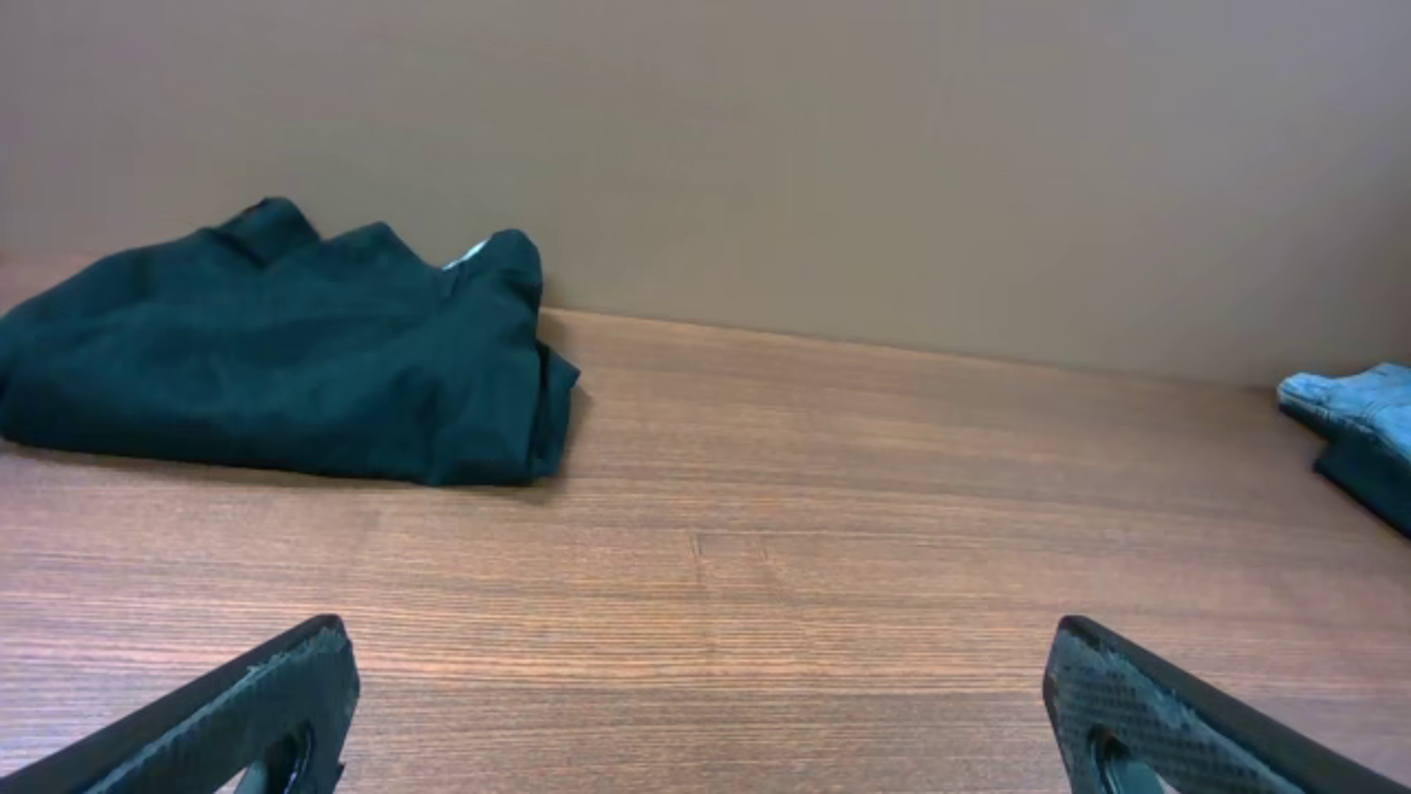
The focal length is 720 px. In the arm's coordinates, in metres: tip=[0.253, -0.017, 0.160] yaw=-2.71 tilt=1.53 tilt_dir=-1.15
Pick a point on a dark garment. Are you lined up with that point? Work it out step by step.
Dark garment: at (261, 345)
Spot straight below the gripper: below the image
Error right in the image ≈ -0.224 m
Error up in the image ≈ 0.288 m
Image right, in the arm's axes = (cos(yaw), sin(yaw)) = (cos(-2.71), sin(-2.71)) = (-0.908, -0.418)
Image up, in the arm's axes = (-sin(yaw), cos(yaw)) = (0.418, -0.908)
Move = error right × image right + error up × image up = -0.224 × (-0.908, -0.418) + 0.288 × (0.418, -0.908) = (0.324, -0.168) m
New position = tip + move = (0.253, -0.017) + (0.324, -0.168) = (0.577, -0.185) m
Length of the move = √(0.324² + (-0.168)²) = 0.365 m
Lined up (within 0.02 m)? 0.365 ≥ 0.02, so no
